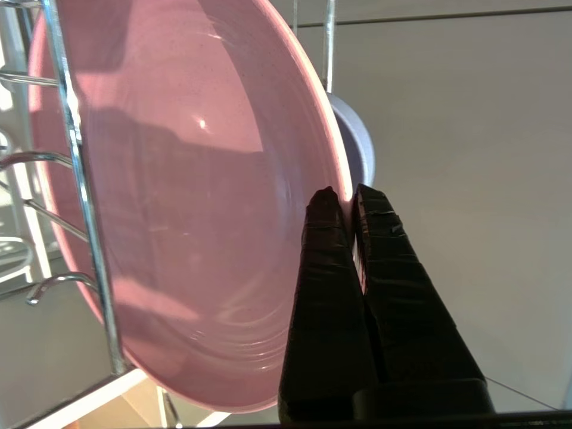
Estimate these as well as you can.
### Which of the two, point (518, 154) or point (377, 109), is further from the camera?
point (377, 109)

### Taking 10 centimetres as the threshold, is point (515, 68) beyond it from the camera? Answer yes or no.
yes

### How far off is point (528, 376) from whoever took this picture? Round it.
30 centimetres

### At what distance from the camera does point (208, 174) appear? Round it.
19 centimetres

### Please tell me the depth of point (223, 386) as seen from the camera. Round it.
18 centimetres

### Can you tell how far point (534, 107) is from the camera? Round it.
26 centimetres

